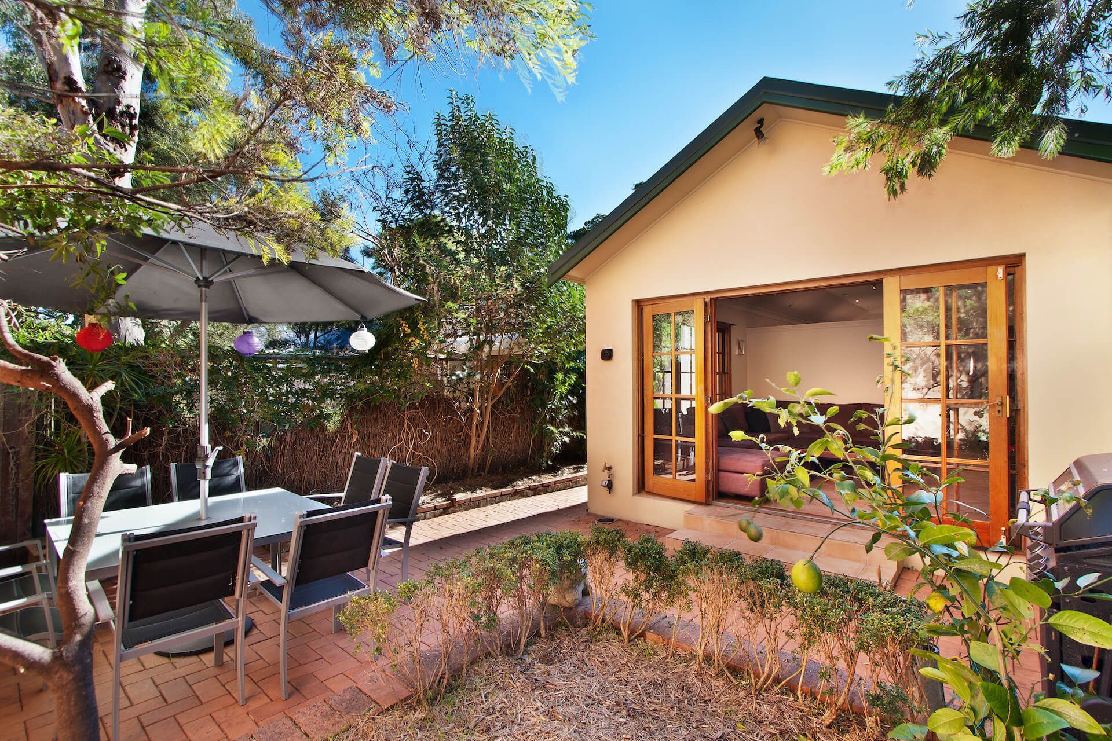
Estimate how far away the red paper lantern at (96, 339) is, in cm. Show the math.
Opposite edges: (75, 337), (113, 337)
True size: about 21.2 cm
Size in the image = 113 - 75 = 38 px
Focal length: about 510 px
Distance from the camera = focal length * true size / size in the image = 510 * 21.2 / 38 = 284.5 cm
